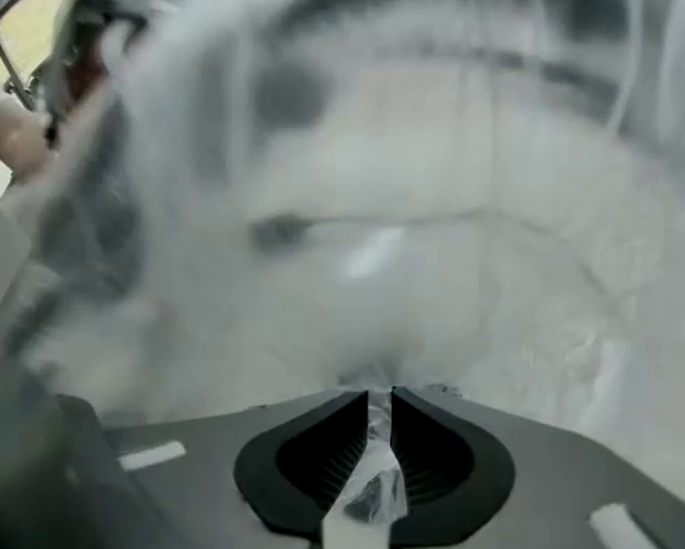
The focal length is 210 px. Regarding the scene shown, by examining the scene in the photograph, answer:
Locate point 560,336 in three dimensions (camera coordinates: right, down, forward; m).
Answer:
(0.278, 0.077, 0.180)

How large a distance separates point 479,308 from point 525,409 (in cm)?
14.1

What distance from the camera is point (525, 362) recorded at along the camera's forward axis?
185 mm

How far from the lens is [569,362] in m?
0.160

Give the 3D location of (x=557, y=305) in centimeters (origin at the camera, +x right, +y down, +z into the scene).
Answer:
(29.1, 3.8, 19.9)

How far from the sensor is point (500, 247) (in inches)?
10.78

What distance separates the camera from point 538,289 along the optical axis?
0.724 ft

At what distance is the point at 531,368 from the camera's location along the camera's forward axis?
179 mm

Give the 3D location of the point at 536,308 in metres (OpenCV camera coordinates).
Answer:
(0.258, 0.042, 0.210)

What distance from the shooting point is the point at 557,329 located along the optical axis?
0.609ft

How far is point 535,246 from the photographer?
0.253 meters

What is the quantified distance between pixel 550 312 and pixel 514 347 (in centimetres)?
7.9

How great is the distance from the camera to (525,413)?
15.7cm

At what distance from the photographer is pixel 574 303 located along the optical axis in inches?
7.44
